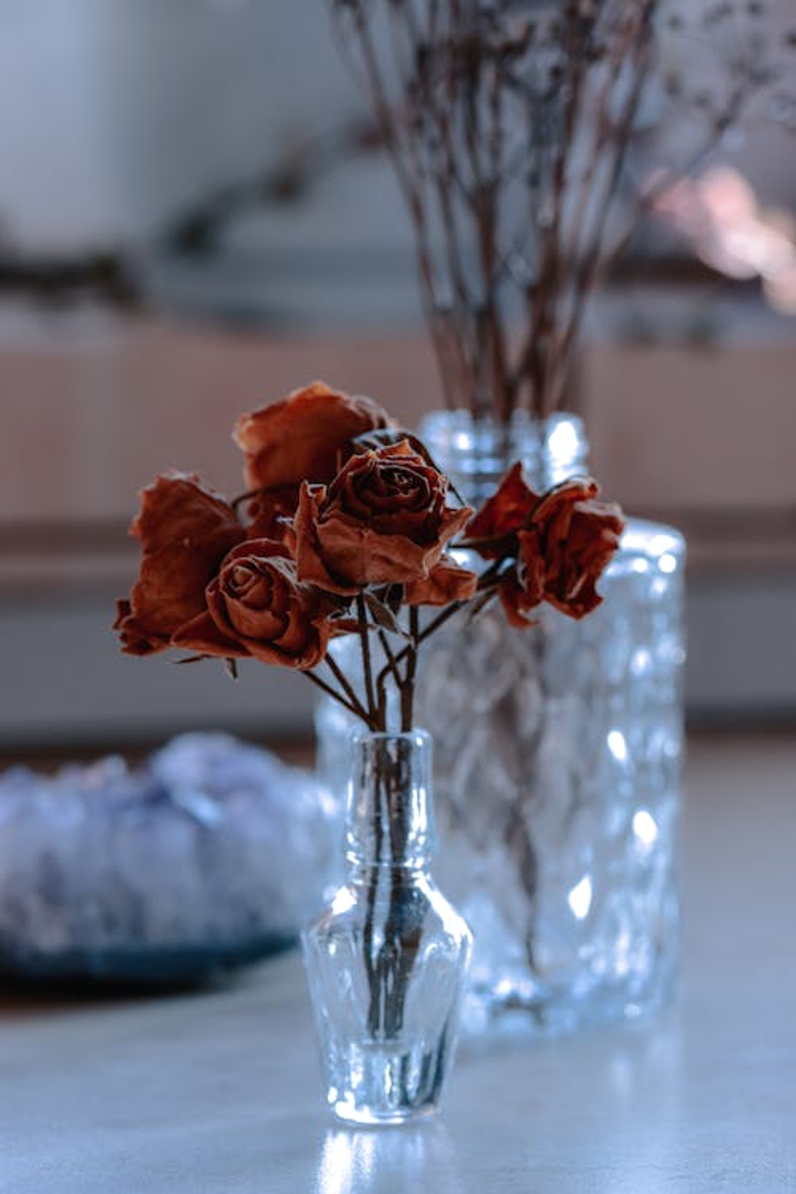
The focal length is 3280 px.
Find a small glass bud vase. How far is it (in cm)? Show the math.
Position in the image: (389, 946)
Edge pixels: (382, 1121), (392, 736)
Size in the image = √((392 - 382)² + (1121 - 736)²) = 385 px
Actual size ≈ 9.6 cm
Depth = focal length · actual size / size in the image = 3280 · 9.6 / 385 = 81.8 cm
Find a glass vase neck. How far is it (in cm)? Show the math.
Position in the image: (503, 448)
Edge pixels: (427, 446), (588, 449)
Size in the image = √((588 - 427)² + (449 - 446)²) = 161 px
Actual size ≈ 4.5 cm
Depth = focal length · actual size / size in the image = 3280 · 4.5 / 161 = 91.7 cm
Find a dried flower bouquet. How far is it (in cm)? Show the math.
Position in the image: (349, 550)
Edge pixels: (144, 559), (616, 540)
Size in the image = √((616 - 144)² + (559 - 540)²) = 472 px
Actual size ≈ 11.4 cm
Depth = focal length · actual size / size in the image = 3280 · 11.4 / 472 = 79.2 cm
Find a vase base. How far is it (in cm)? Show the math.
Position in the image: (384, 1083)
Edge pixels: (328, 1088), (441, 1080)
Size in the image = √((441 - 328)² + (1088 - 1080)²) = 113 px
Actual size ≈ 2.8 cm
Depth = focal length · actual size / size in the image = 3280 · 2.8 / 113 = 81.3 cm
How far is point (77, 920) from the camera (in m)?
0.93
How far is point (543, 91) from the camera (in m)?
0.92
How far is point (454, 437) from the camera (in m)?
0.91
